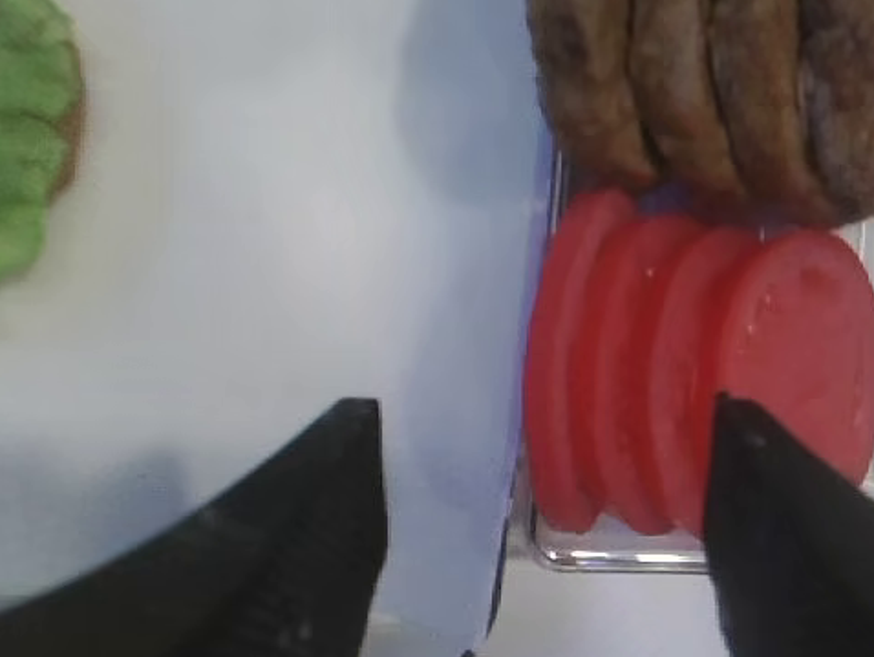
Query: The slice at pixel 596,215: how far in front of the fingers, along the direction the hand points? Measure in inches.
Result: 3.8 inches
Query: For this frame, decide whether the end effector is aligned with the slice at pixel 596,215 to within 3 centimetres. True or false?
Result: true
